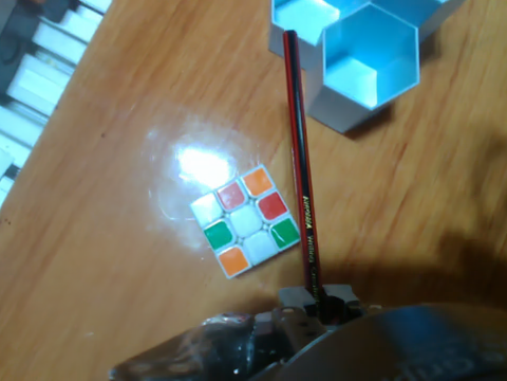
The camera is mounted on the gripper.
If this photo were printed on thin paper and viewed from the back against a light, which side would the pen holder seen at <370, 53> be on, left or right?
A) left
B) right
A
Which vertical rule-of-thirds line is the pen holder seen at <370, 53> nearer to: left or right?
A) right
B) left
A
